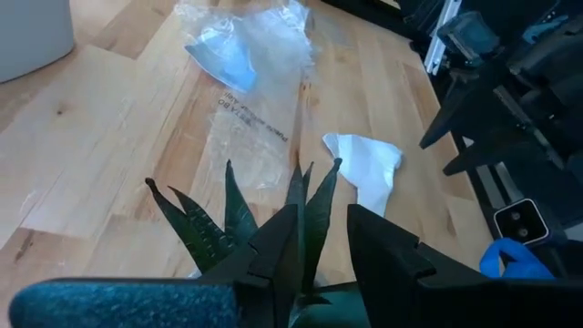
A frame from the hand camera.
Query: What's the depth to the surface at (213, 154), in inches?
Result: 9.9 in
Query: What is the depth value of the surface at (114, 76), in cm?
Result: 26.3 cm
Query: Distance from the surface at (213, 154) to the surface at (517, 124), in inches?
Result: 10.8 in
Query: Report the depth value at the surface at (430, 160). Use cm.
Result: 36.4 cm
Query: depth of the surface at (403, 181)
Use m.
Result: 0.322 m
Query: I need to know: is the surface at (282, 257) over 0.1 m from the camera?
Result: no
